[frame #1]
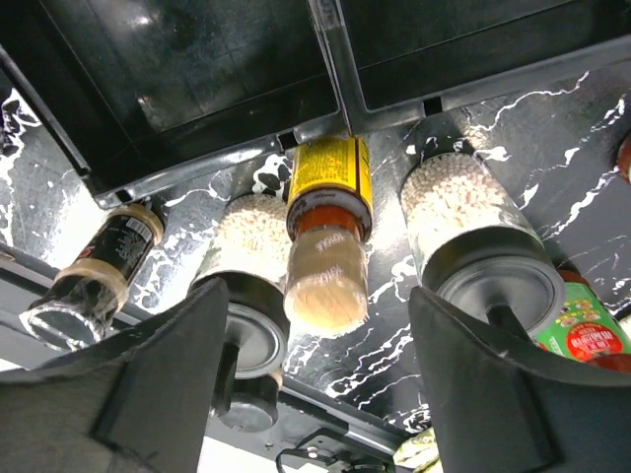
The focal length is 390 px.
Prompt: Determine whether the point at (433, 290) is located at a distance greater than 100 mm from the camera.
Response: Yep.

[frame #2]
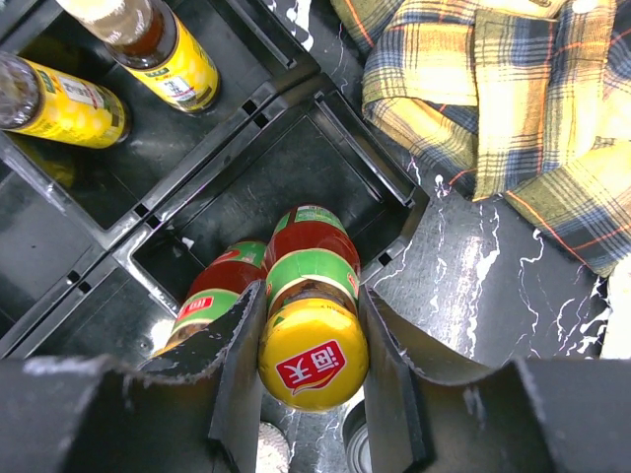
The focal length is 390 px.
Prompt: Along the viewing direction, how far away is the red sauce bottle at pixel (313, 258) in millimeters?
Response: 155 mm.

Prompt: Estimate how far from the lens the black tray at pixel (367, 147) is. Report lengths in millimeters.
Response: 267 mm.

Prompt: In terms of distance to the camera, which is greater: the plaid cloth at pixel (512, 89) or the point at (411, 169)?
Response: The point at (411, 169).

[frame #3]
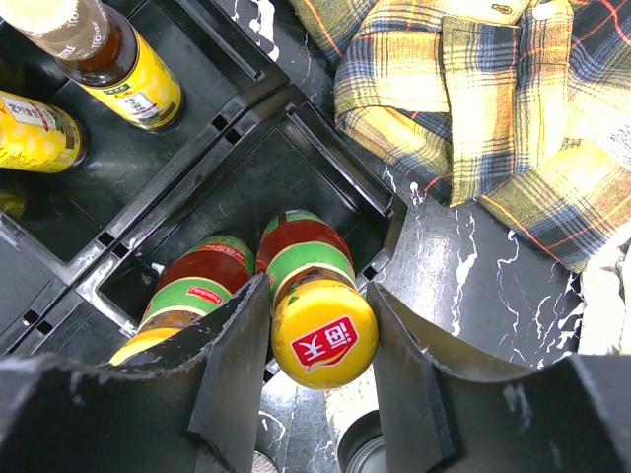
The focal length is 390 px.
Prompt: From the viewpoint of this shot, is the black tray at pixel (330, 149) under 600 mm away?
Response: Yep.

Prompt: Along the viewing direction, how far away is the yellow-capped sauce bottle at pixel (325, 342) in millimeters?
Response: 114 mm.

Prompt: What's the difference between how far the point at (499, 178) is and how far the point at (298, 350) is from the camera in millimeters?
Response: 165 mm.

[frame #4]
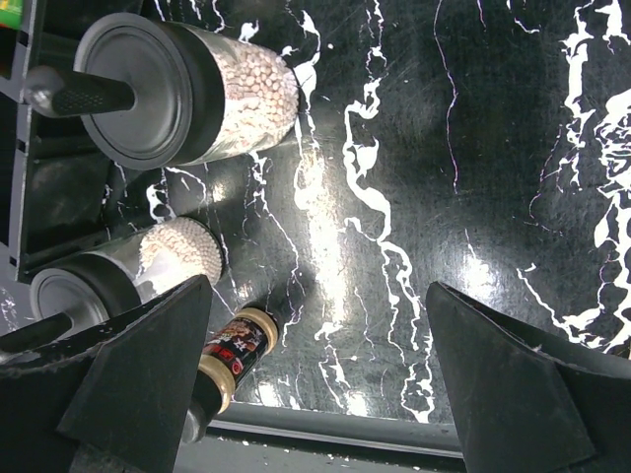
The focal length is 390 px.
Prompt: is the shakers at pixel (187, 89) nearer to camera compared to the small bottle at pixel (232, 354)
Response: Yep.

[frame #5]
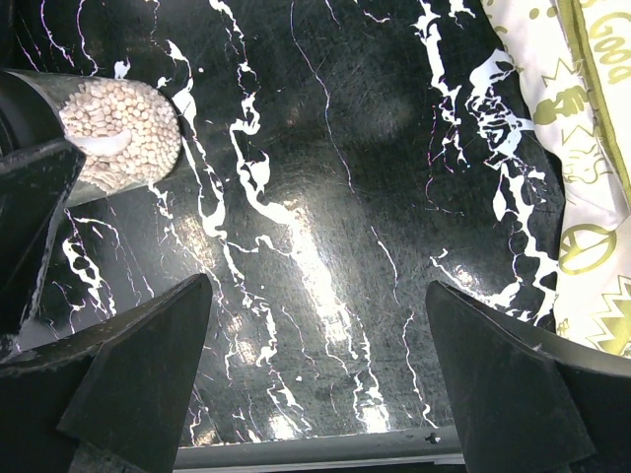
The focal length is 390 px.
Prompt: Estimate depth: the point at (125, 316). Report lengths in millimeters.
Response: 104 mm.

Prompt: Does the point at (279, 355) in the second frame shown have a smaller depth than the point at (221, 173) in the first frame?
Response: Yep.

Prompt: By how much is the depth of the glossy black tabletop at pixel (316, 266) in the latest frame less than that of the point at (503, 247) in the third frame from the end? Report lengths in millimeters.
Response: 82 mm.

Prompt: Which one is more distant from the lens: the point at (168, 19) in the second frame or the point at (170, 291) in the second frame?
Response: The point at (170, 291) in the second frame.

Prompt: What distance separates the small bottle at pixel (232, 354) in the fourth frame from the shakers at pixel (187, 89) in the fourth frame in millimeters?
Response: 173 mm.

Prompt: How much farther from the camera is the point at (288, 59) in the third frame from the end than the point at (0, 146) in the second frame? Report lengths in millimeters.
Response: 62 mm.

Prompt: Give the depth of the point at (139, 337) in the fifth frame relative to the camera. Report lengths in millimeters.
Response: 93 mm.

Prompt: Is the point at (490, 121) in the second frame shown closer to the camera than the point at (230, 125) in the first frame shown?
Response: Nope.

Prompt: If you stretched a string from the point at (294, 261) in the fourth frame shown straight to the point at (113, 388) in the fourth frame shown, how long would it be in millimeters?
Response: 203 mm.

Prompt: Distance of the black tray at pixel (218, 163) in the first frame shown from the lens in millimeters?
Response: 178 mm.

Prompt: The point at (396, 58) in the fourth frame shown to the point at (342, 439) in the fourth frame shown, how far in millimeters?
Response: 300 mm.

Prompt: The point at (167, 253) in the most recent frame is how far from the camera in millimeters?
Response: 274 mm.

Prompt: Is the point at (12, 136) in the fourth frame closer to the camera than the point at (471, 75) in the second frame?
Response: Nope.

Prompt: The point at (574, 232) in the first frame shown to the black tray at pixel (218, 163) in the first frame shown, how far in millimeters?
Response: 259 mm.

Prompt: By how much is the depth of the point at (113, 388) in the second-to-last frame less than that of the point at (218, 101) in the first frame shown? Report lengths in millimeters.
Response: 155 mm.

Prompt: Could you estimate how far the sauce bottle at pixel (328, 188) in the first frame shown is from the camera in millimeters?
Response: 157 mm.

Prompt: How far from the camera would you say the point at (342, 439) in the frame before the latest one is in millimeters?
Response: 333 mm.

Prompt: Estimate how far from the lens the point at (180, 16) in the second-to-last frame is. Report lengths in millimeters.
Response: 255 mm.

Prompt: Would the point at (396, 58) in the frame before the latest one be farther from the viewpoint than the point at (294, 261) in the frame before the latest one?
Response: Nope.

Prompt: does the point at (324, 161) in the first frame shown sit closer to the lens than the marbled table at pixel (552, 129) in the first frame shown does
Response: Yep.

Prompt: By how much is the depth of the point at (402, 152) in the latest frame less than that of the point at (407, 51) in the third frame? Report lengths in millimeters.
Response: 36 mm.

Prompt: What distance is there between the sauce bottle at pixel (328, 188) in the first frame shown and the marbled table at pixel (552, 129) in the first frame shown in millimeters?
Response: 172 mm.

